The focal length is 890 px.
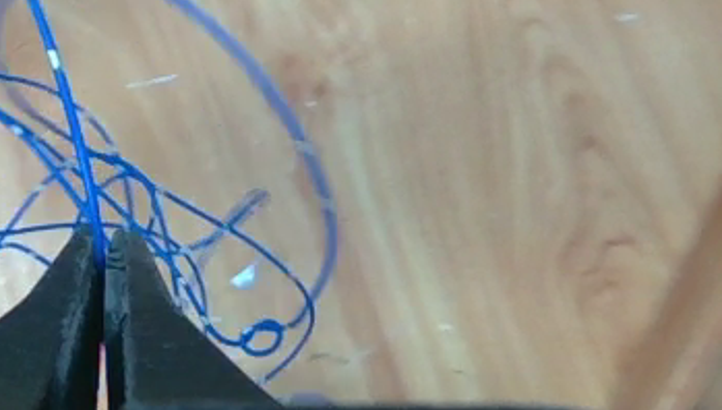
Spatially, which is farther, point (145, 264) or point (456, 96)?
point (456, 96)

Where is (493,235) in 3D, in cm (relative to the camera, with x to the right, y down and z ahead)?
(5.1, 1.1, 38.3)

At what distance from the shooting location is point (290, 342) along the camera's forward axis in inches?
14.51

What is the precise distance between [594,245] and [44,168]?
0.751 ft

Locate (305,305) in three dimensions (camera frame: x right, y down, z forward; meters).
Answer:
(-0.024, 0.041, 0.371)

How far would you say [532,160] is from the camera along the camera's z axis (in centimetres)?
38.9

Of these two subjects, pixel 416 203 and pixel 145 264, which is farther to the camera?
pixel 416 203

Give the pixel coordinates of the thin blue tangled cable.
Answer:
(92, 199)

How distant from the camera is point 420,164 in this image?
0.385m

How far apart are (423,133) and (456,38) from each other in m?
0.044

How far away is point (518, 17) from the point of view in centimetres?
39.9

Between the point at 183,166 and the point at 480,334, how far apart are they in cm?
13.7

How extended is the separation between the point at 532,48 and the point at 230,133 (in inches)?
5.18

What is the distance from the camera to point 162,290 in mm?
112

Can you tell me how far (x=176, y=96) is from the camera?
380 millimetres

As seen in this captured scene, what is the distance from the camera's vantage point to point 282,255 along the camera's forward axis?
1.226ft

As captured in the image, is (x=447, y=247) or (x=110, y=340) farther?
(x=447, y=247)

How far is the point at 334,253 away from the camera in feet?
1.234
